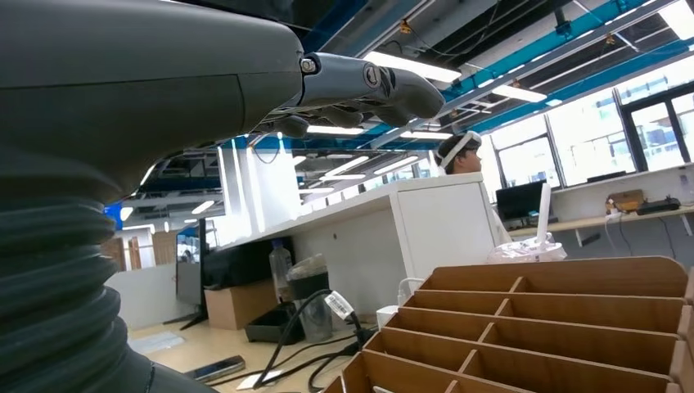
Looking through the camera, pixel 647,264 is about 20.6 centimetres away.
